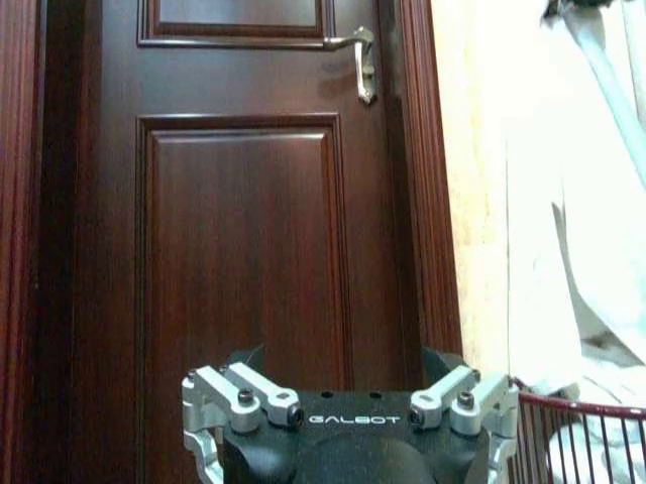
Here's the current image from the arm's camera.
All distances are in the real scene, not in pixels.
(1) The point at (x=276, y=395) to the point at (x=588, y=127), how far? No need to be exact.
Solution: 900 mm
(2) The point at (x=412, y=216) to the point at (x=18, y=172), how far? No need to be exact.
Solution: 704 mm
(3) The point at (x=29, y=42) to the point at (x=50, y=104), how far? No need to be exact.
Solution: 79 mm
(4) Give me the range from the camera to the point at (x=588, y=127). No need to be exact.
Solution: 743 mm
